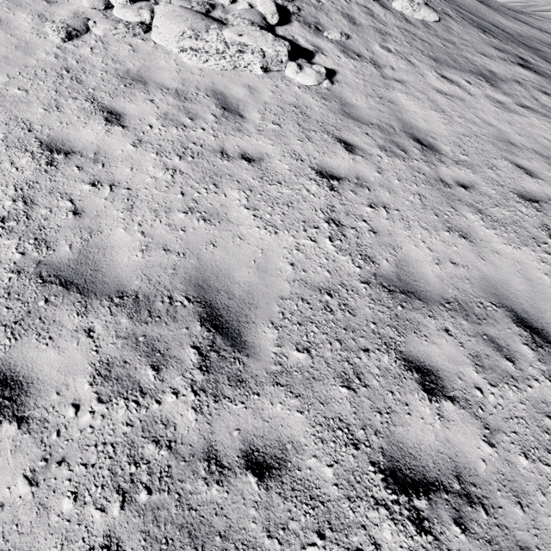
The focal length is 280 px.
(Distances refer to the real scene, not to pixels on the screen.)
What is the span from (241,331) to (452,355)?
253cm

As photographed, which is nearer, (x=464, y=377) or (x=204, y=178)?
(x=464, y=377)

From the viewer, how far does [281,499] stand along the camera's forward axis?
2303mm

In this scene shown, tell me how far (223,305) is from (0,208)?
2999mm

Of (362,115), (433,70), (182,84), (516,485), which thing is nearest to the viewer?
(516,485)

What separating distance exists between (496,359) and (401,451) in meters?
1.79

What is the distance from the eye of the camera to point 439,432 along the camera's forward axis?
9.14 feet

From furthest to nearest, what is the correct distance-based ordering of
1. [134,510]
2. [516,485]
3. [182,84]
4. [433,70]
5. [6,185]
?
[433,70], [182,84], [6,185], [516,485], [134,510]

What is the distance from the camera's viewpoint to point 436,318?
3568 millimetres

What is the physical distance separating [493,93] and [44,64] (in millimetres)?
11472

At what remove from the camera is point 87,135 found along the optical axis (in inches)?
166

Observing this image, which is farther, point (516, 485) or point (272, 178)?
point (272, 178)

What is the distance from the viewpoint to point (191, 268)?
342 centimetres

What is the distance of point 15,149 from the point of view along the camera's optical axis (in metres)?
3.84

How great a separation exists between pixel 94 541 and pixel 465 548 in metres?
2.95

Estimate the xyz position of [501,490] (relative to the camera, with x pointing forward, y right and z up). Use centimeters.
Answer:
(258, 212, -201)

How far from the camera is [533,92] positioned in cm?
911

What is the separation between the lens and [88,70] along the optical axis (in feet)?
16.4

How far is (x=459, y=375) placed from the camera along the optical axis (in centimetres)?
317

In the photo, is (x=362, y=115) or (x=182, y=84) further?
(x=362, y=115)

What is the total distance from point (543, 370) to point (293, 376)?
3160 mm

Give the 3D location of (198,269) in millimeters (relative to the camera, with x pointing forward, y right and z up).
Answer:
(3428, -959, 80)

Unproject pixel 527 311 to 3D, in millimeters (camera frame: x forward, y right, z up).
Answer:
(3887, 3553, -504)
